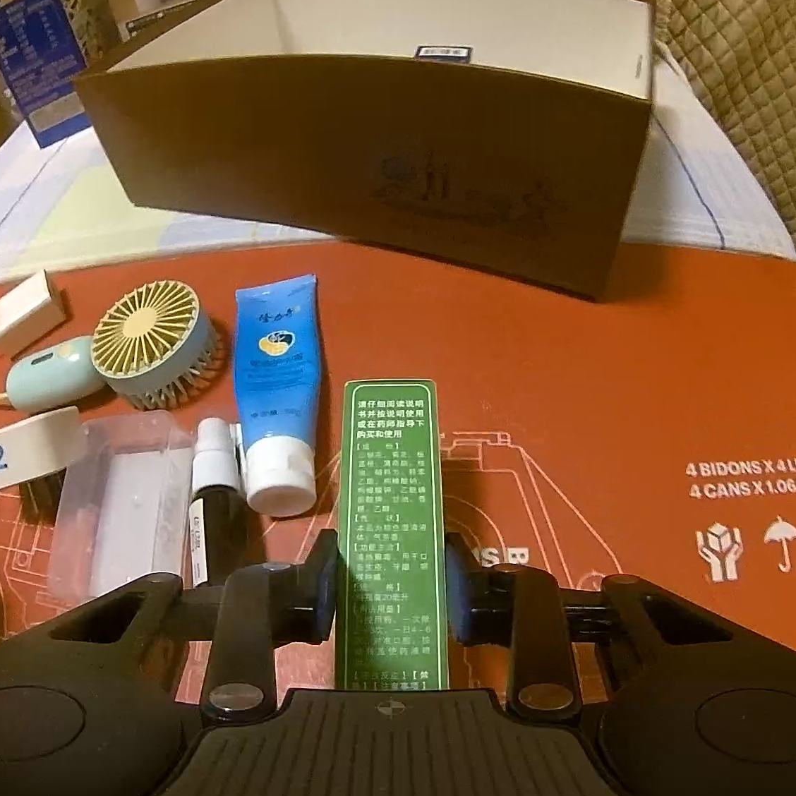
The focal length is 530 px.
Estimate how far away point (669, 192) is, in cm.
30.4
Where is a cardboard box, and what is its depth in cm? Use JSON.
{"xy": [377, 149], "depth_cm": 23.1}
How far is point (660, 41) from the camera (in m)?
0.420
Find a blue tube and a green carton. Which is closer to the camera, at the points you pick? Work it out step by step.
Blue tube: pixel (276, 389), depth ≈ 23.1 cm
Green carton: pixel (392, 508), depth ≈ 13.4 cm
Comparison: 13.4 < 23.1
Answer: green carton
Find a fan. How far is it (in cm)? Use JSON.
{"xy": [137, 353], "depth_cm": 22.9}
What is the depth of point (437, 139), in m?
0.213
